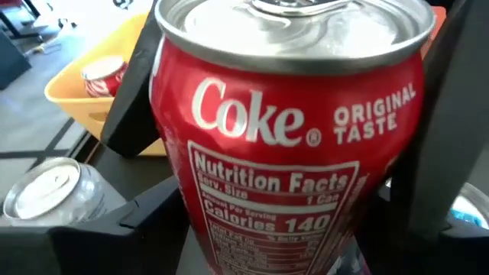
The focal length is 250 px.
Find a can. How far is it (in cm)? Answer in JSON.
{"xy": [283, 153], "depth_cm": 4.8}
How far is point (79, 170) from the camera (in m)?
0.190
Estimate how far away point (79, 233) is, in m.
0.042
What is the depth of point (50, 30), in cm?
316.0
